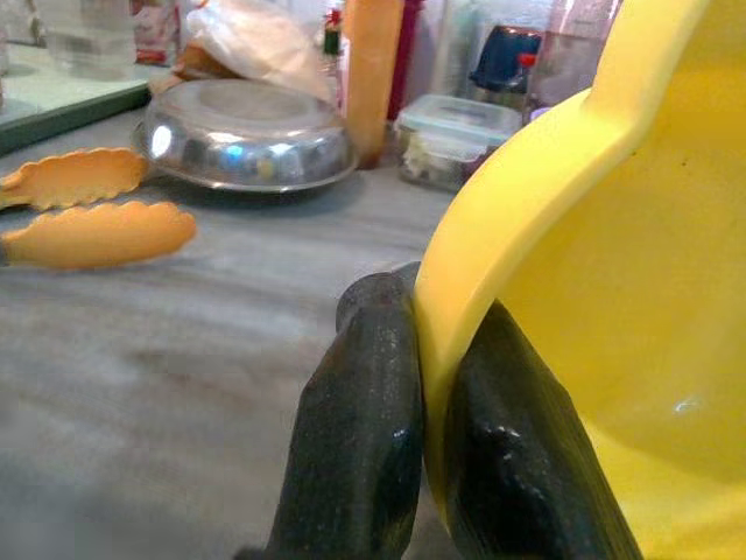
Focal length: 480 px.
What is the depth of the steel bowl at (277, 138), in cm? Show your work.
Actual size: about 14.9 cm
Opposite edges: (142, 126), (351, 145)
Size in the image = sqrt((351 - 142)^2 + (145 - 126)^2) = 210 px
Depth = focal length * actual size / size in the image = 480 * 14.9 / 210 = 34.1 cm
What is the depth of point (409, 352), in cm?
6.5
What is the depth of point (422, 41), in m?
0.587
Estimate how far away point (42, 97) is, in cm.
42.2
